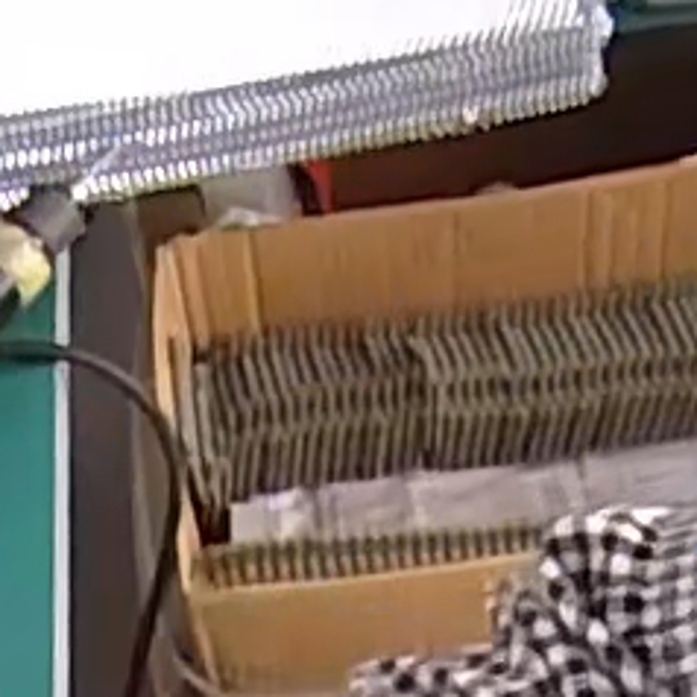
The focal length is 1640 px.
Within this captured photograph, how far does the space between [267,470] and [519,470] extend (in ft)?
0.454

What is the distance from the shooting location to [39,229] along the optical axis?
2.225 ft

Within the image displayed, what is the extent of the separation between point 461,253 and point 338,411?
11.0cm

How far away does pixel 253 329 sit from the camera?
91.0 centimetres

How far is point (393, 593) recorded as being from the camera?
72.2cm

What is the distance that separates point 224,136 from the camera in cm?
72.9

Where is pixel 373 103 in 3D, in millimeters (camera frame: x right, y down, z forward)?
(11, -108, 731)

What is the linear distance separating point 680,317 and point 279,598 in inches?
12.20

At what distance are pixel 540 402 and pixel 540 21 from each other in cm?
24.2

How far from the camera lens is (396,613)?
28.67 inches

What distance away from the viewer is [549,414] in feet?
2.939

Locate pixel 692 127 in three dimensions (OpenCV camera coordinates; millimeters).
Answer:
(212, -136, 1032)

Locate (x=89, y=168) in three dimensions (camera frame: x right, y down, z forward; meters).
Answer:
(-0.115, -0.080, 0.726)

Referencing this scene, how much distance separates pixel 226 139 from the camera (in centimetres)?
73.1

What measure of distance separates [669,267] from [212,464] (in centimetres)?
27.4

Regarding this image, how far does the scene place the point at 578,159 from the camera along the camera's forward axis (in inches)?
40.13

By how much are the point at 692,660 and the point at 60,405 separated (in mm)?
353

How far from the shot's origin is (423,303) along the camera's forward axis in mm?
924
